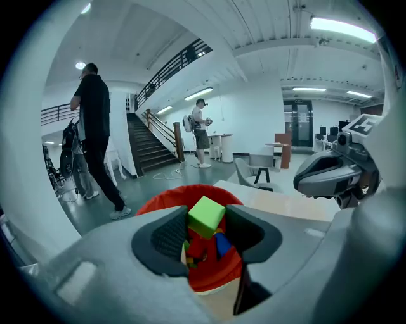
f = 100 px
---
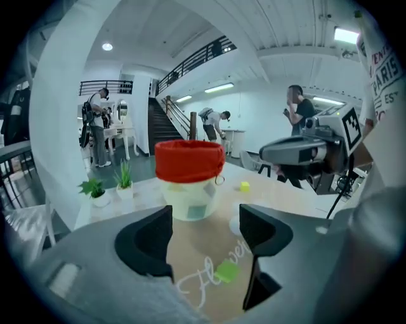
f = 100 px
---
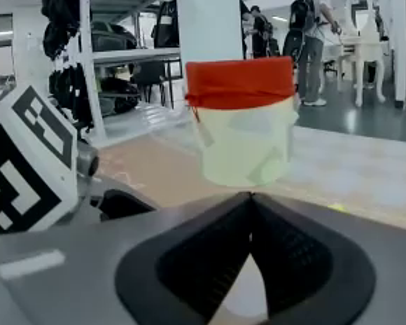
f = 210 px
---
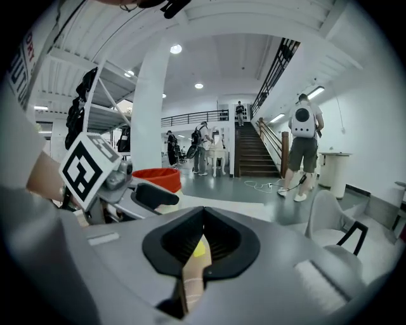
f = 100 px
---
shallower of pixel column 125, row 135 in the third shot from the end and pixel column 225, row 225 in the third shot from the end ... pixel column 225, row 225 in the third shot from the end
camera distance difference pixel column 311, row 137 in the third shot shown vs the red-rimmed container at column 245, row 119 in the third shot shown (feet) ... 0.5
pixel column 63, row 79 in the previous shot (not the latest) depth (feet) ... 3.2
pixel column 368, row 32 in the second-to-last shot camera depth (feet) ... 5.5
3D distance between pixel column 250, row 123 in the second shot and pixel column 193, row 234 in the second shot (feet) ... 11.4
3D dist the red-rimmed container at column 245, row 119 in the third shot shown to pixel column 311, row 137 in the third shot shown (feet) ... 0.8
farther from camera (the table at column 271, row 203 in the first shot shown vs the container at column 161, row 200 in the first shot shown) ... table
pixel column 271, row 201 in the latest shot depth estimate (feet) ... 4.1
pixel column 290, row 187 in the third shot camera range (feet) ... 1.0
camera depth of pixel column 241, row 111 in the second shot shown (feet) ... 10.0
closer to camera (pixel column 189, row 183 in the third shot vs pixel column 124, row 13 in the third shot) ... pixel column 189, row 183 in the third shot
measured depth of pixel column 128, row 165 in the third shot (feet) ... 1.5
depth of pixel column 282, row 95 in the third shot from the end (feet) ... 6.8
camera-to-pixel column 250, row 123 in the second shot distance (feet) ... 9.7
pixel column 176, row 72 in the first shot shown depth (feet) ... 7.7
